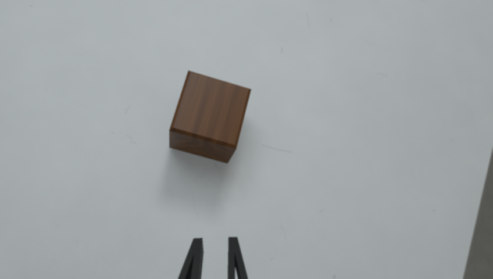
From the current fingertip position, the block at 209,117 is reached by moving 0.5 cm left, 2.7 cm up and 5.9 cm forward.
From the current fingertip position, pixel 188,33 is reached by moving 2.0 cm left, 5.3 cm up and 12.7 cm forward.
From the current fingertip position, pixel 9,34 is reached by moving 11.7 cm left, 5.7 cm up and 10.9 cm forward.
